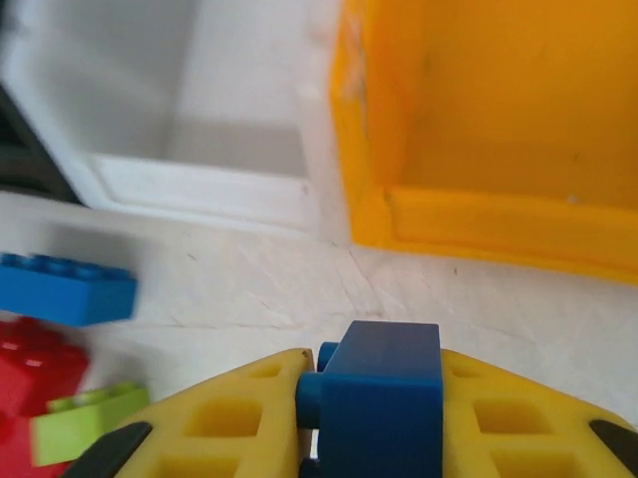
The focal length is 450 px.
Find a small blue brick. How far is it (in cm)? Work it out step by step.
Pixel: (66, 292)
Edges: (60, 322), (70, 259)
Span in pixels = √((70 − 60)² + (322 − 259)²) = 64 px
Actual span ≈ 2.9 cm
Depth = focal length × actual span / span in pixels = 450 × 2.9 / 64 = 20.4 cm
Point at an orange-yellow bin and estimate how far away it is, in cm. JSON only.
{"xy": [532, 80], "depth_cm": 18.5}
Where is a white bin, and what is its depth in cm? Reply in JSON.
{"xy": [158, 46], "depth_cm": 20.6}
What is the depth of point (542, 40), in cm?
18.6
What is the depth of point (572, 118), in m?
0.179
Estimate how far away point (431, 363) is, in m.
0.074
